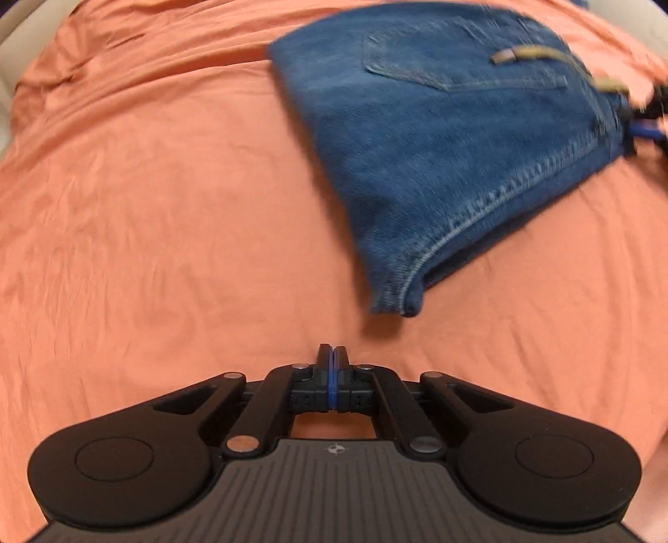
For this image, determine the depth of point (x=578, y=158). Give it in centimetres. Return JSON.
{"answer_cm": 15.2}

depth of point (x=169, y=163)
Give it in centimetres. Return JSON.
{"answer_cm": 21.2}

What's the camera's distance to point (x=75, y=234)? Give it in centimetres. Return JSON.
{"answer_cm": 20.1}

